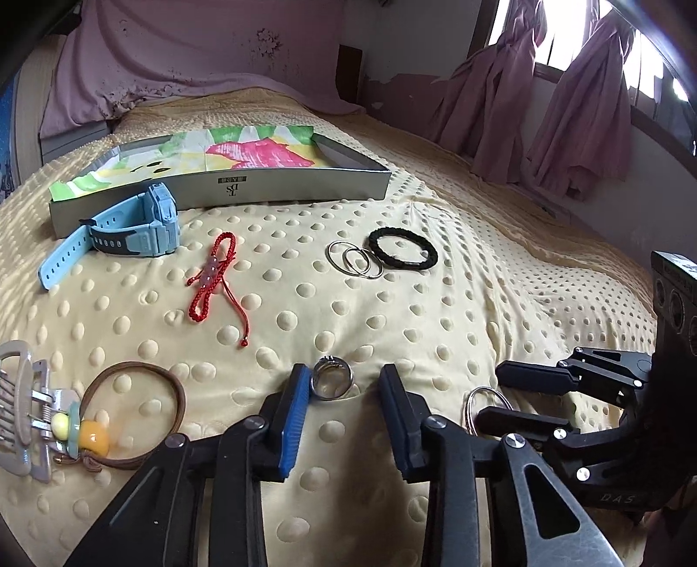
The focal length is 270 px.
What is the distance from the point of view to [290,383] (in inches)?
3.92

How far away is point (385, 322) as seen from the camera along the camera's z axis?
5.61 inches

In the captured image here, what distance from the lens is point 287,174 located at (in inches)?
8.04

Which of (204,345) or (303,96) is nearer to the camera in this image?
(204,345)

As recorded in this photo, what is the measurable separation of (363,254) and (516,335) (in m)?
0.13

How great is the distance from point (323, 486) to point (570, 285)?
1.288ft

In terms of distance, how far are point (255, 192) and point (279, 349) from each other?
152 millimetres

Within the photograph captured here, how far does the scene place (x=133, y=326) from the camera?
4.07 inches

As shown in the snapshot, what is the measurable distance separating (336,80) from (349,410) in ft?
6.17

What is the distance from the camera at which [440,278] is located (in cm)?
18.9

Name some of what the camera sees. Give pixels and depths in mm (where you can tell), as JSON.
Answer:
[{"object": "black hair band", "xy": [404, 249]}, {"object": "grey box", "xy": [279, 186], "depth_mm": 211}, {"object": "hair clip", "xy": [25, 406]}, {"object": "red beaded bracelet", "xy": [214, 280]}, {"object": "brown hair tie", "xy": [130, 414]}, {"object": "silver ring", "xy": [331, 377]}]

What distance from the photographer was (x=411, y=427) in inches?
3.01

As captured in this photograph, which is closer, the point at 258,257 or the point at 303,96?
the point at 258,257

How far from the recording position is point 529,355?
0.516ft

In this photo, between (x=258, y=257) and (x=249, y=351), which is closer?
(x=249, y=351)

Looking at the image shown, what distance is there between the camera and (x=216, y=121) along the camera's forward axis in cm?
54.6

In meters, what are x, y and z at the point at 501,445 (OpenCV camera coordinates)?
(0.048, 0.043, 0.064)

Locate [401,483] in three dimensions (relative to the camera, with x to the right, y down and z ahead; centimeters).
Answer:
(2.1, 6.7, 8.3)
